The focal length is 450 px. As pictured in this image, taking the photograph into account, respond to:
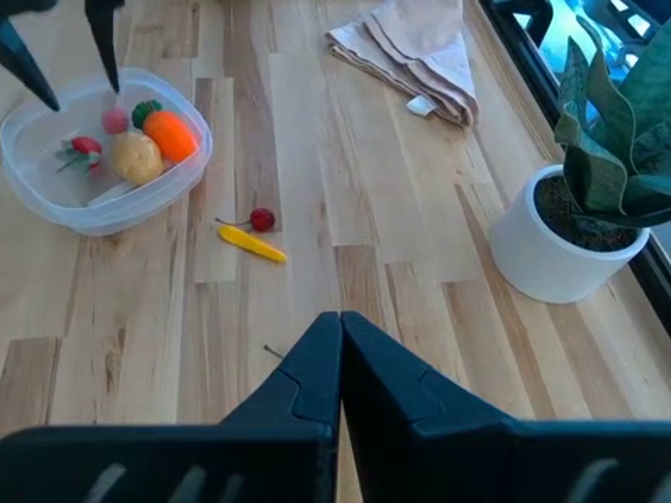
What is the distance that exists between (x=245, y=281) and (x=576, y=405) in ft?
0.893

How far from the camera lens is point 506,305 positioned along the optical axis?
15.53 inches

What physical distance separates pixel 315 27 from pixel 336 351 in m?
0.605

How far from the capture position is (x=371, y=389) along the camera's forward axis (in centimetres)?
7.6

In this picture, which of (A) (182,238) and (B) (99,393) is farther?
(A) (182,238)

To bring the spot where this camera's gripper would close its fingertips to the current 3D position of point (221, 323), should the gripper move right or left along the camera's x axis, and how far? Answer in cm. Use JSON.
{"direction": "left", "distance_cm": 9.2}

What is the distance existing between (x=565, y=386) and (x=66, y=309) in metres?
0.393

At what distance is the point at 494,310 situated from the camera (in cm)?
39.0

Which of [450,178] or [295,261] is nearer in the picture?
[295,261]

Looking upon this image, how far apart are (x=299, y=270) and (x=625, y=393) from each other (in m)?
0.270

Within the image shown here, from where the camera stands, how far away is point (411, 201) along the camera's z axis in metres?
0.446

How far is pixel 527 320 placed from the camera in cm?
38.9

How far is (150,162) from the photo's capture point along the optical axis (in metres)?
0.395

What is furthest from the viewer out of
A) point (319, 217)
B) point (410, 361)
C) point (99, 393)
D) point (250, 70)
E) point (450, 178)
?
point (250, 70)

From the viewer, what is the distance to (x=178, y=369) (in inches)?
12.97

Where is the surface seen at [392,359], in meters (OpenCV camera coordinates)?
(0.010, 0.019, 0.080)

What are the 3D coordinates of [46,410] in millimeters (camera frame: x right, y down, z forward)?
(-203, 112, 302)

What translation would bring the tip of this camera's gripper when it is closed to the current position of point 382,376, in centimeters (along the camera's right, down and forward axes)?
(0.5, 0.1, -3.7)

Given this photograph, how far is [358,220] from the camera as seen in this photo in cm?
42.7

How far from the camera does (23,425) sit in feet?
0.967

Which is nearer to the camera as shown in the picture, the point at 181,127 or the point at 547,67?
the point at 181,127

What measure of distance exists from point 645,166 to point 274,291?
27.5 centimetres

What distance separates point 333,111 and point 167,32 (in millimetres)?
246

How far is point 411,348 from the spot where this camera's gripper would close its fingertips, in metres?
0.266

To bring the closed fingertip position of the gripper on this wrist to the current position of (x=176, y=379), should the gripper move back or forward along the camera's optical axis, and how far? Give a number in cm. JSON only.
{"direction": "forward", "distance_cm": 21.6}

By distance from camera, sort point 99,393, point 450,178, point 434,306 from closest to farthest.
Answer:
point 99,393
point 434,306
point 450,178

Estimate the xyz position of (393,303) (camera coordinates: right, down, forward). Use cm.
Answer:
(4.7, 4.3, 38.2)
